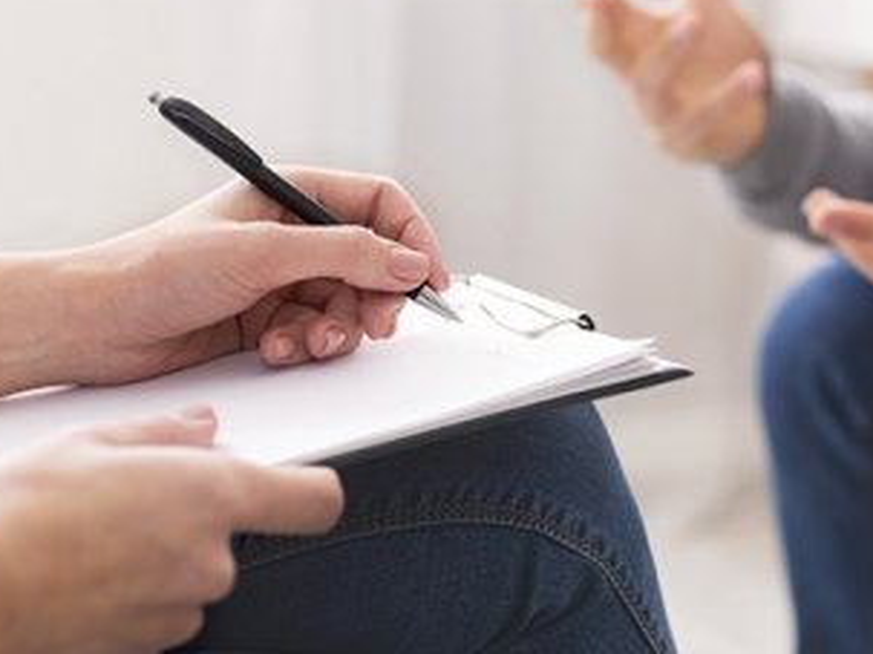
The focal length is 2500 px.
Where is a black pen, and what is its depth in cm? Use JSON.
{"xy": [266, 177], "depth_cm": 96.4}
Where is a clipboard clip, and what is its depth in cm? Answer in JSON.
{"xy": [517, 306], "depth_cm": 99.7}
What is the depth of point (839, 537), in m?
1.453
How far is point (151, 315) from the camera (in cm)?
96.0
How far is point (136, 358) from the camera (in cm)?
97.9
